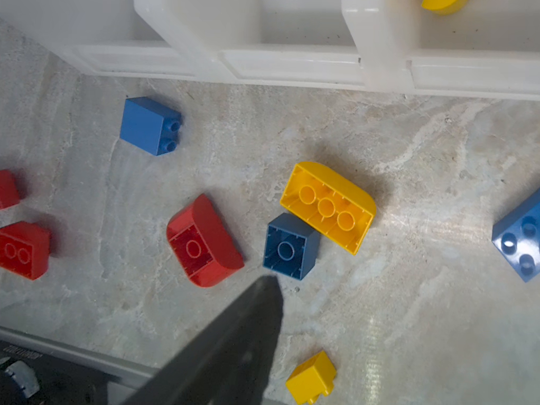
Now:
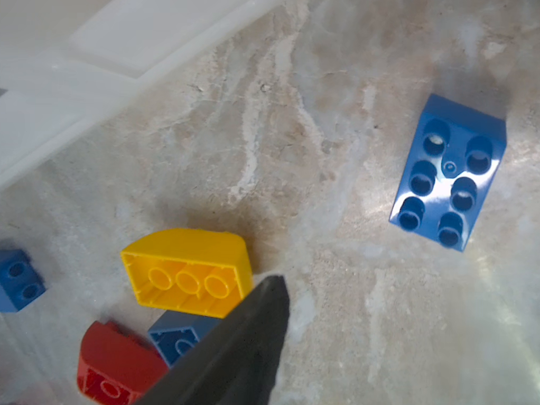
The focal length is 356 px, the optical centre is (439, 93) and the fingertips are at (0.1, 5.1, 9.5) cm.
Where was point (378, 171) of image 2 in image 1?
[486, 206]
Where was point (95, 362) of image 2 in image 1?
[199, 223]
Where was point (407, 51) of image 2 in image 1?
out of view
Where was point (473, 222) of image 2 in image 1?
out of view
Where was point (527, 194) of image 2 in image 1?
out of view
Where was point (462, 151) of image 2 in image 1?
out of view
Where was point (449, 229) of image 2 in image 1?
[527, 266]
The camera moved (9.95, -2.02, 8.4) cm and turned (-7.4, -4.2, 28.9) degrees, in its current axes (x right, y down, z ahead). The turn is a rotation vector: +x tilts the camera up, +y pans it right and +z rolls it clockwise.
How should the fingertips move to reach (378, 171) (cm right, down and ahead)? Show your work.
Match in image 1: (486, 206)
Lens distortion: small
Without the rotation = (486, 206) rotated by (7.4, 4.2, -28.9) degrees = (548, 118)
Parallax in x = 548 − 378 = 170 px
Pixels from centre = 548 − 439 = 109 px
Depth = (focal length × move right − pixels from centre × move ahead) / parallax = (356 × 9.95 − 109 × 8.4) / 170 = (3542.2 − 915.6) / 170 = 2626.6 / 170 = 15.5 cm
Right of the camera ≈ -2.6 cm
Down from the camera ≈ 3.2 cm
Offset = (right, down, depth) − fingertips = (-2.6, 3.2, 15.5) − (0.1, 5.1, 9.5) = (-2.7, -1.9, 6.0) cm
Between the fingers? no
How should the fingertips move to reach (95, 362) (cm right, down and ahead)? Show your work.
Match in image 1: (199, 223)
Lens distortion: small
Without the rotation = (199, 223) rotated by (7.4, 4.2, -28.9) degrees = (318, 254)
Parallax in x = 318 − 95 = 223 px
Pixels from centre = 318 − 439 = -121 px
Depth = (focal length × move right − pixels from centre × move ahead) / parallax = (356 × 9.95 − (-121) × 8.4) / 223 = (3542.2 − (-1016.4)) / 223 = 4558.6 / 223 = 20.4 cm
Right of the camera ≈ -19.7 cm
Down from the camera ≈ 14.5 cm
Offset = (right, down, depth) − fingertips = (-19.7, 14.5, 20.4) − (0.1, 5.1, 9.5) = (-19.8, 9.4, 10.9) cm
Between the fingers? no
